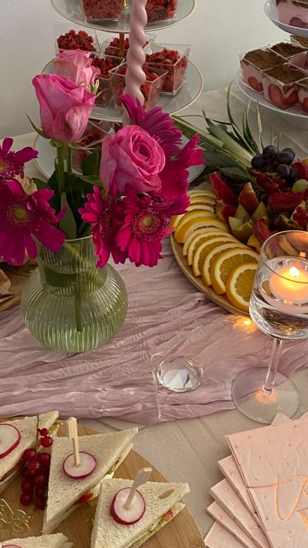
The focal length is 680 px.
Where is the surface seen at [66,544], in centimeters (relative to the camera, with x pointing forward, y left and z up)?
(88, 11, -35)

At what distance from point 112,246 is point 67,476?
33cm

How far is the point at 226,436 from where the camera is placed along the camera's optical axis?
1.01 meters

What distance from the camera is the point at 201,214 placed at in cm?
139

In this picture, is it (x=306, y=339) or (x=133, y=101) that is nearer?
(x=133, y=101)

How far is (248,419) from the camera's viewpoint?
3.49ft

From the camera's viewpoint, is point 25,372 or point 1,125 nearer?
point 25,372

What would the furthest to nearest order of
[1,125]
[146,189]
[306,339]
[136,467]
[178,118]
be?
[1,125] > [178,118] > [306,339] > [136,467] > [146,189]

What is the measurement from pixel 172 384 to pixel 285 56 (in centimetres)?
99

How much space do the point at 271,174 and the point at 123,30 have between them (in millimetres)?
405

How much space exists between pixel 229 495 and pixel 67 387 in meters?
0.31

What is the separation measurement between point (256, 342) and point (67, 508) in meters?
0.45

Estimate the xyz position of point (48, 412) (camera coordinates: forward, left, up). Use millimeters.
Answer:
(1044, 161, -211)

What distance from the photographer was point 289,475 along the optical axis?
0.96m

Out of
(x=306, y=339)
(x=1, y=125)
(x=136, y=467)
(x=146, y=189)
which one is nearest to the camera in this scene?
(x=146, y=189)

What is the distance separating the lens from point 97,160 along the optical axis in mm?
951

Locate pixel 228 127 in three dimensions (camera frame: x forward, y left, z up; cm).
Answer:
(166, -18, 36)

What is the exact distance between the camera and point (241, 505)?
932 millimetres

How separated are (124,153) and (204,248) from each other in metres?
0.55

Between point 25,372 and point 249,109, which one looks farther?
point 249,109

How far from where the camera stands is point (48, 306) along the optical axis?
108cm

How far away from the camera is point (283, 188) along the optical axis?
52.6 inches

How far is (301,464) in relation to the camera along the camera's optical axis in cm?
97
